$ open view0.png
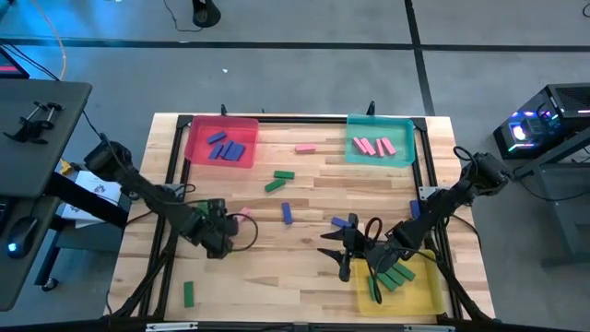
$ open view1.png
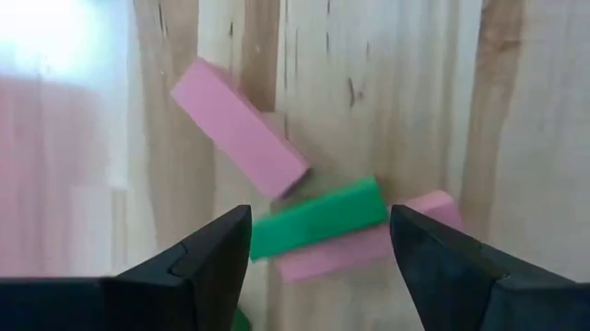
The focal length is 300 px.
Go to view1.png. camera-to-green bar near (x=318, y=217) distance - 4.6 in
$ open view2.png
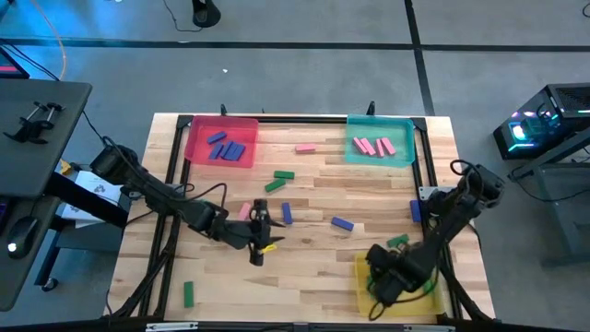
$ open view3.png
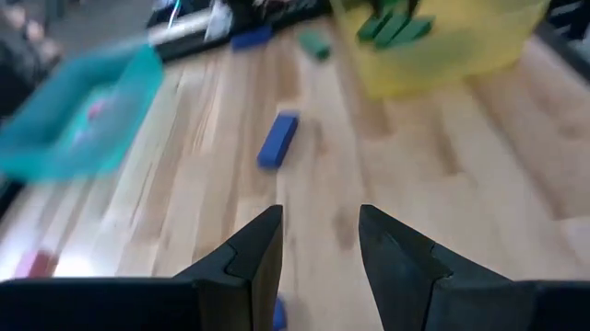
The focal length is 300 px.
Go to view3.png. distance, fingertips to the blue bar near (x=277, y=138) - 9.3 in
